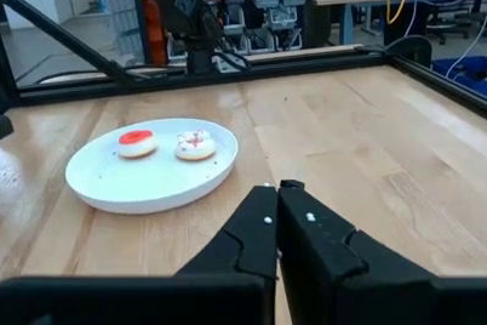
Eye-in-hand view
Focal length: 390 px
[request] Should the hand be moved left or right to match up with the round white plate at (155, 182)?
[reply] Left, judging by the image.
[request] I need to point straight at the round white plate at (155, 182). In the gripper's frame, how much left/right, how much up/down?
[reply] Move 10.1 cm left and 15.4 cm down.
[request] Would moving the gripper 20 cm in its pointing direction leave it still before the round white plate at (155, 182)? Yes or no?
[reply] yes
